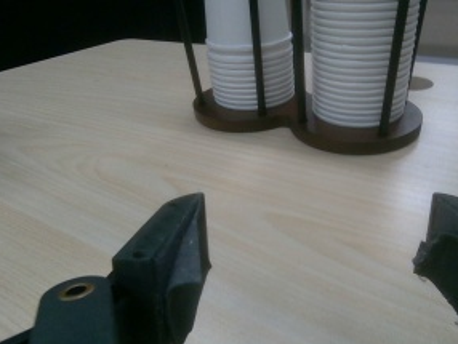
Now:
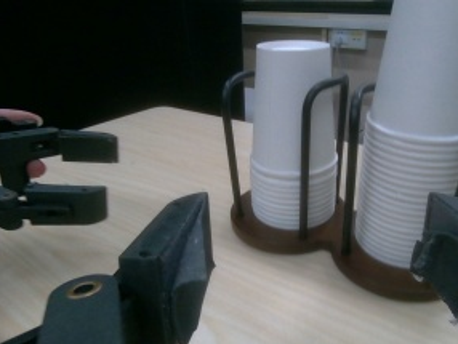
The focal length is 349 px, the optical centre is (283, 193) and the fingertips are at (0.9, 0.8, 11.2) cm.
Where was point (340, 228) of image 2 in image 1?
[295, 102]
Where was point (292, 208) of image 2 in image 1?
[248, 86]
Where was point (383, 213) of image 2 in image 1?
[333, 71]
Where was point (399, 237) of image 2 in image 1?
[350, 94]
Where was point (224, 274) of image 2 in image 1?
[188, 150]
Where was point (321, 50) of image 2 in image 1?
out of view
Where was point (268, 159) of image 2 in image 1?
[220, 34]
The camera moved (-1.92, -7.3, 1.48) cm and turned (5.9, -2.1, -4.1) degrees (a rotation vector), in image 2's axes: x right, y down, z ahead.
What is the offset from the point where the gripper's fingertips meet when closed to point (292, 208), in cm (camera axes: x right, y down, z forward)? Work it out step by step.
Match in image 1: (248, 86)
Lens distortion: small
With the camera's turn undone = (248, 86) rotated by (-5.9, 2.1, 4.1) degrees = (268, 123)
Disparity in y = 123 - 208 = -85 px
Pixels from centre = 123 - 193 = -70 px
Depth = (focal length × move down - pixels from centre × move ahead) / disparity = (349 × (-7.3) - (-70) × 1.48) / (-85) = (-2547.7 - (-103.6)) / (-85) = -2444.1 / (-85) = 28.8 cm
Right of the camera = (x - centre x) × depth / focal length = (292 - 283) × 28.8 / 349 = 0.7 cm
Down from the camera = (y - centre y) × depth / focal length = (208 - 193) × 28.8 / 349 = 1.2 cm
From the fingertips = (right, down, depth) - fingertips = (0.7, 1.2, 28.8) - (0.9, 0.8, 11.2) = (-0.2, 0.4, 17.6) cm
Between the fingers? no
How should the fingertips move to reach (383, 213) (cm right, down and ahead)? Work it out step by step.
Match in image 1: (333, 71)
Lens distortion: small
With the camera's turn undone = (333, 71) rotated by (-5.9, 2.1, 4.1) degrees = (352, 114)
Disparity in y = 114 - 213 = -99 px
Pixels from centre = 114 - 193 = -79 px
Depth = (focal length × move down - pixels from centre × move ahead) / disparity = (349 × (-7.3) - (-79) × 1.48) / (-99) = (-2547.7 - (-116.92)) / (-99) = -2430.78 / (-99) = 24.6 cm
Right of the camera = (x - centre x) × depth / focal length = (383 - 283) × 24.6 / 349 = 7.0 cm
Down from the camera = (y - centre y) × depth / focal length = (213 - 193) × 24.6 / 349 = 1.4 cm
From the fingertips = (right, down, depth) - fingertips = (7.0, 1.4, 24.6) - (0.9, 0.8, 11.2) = (6.1, 0.6, 13.4) cm
Between the fingers? no
